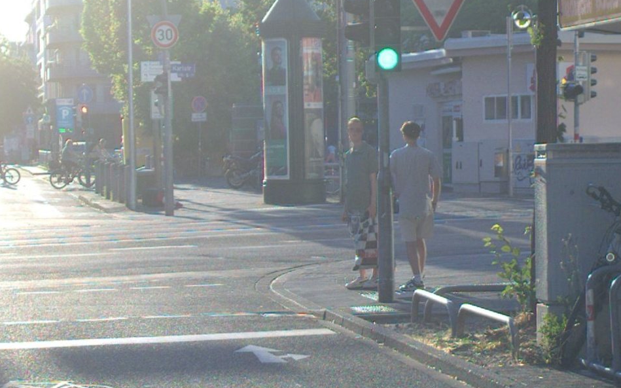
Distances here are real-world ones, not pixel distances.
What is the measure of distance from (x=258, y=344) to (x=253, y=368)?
1.89 m

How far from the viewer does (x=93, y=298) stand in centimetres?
2350

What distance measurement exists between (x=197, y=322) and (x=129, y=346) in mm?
2429

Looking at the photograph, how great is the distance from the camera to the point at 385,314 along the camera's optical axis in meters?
20.3

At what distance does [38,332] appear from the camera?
19.1m

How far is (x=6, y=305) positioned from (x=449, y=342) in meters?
6.41

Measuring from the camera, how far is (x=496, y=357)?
53.4 ft

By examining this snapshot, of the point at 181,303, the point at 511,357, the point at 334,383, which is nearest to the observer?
the point at 334,383

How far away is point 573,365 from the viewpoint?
1522 centimetres

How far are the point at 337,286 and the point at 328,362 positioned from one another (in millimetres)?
8279

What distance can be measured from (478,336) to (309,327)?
2464 millimetres

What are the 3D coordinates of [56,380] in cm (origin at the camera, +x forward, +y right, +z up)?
(1505, -170, -125)

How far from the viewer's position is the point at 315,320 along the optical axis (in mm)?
21006

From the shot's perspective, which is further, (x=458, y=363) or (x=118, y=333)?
(x=118, y=333)

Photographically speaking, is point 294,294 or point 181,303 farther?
point 294,294

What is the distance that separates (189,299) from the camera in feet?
76.7

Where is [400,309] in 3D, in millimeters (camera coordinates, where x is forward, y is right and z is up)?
(20893, 834, -1068)

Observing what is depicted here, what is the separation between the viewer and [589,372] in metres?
14.9

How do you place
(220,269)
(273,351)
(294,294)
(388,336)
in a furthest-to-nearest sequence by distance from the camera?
(220,269) → (294,294) → (388,336) → (273,351)

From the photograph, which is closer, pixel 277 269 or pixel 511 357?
pixel 511 357

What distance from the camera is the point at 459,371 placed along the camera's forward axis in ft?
52.2

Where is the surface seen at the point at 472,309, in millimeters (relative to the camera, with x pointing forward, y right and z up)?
(20498, 1486, -1048)

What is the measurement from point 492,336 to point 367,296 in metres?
5.49
